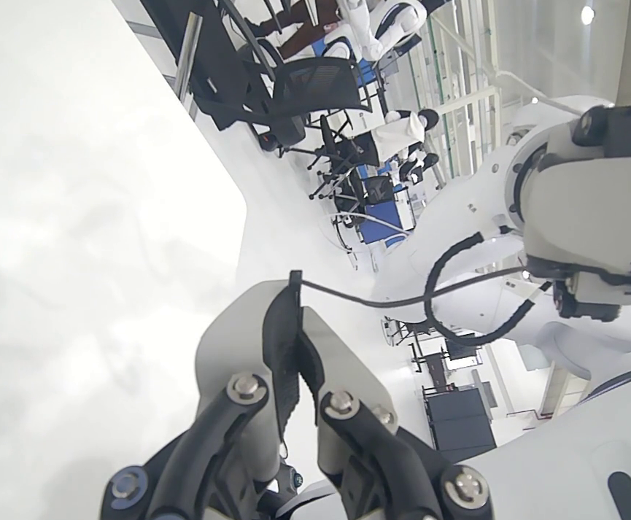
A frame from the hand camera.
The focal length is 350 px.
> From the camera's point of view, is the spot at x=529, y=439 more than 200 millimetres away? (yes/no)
yes
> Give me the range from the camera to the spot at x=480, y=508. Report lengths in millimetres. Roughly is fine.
roughly 64 millimetres
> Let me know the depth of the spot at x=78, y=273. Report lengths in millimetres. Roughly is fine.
roughly 282 millimetres
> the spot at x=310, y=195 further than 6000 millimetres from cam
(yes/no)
no
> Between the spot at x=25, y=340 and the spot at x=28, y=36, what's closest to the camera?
the spot at x=25, y=340
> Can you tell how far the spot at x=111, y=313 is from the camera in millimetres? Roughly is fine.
roughly 300 millimetres
